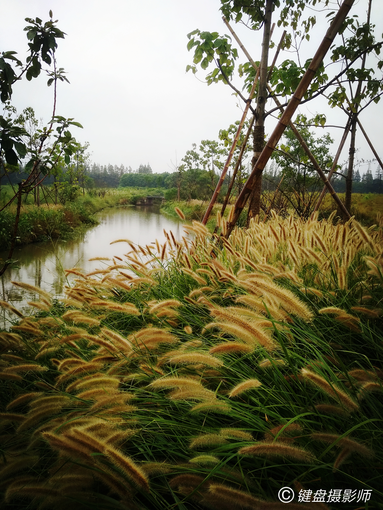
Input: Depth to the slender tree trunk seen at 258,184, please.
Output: 4.06 m
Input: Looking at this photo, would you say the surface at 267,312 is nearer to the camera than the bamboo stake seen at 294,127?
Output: yes
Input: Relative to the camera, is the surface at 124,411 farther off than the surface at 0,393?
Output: no
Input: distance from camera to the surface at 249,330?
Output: 1.38 m
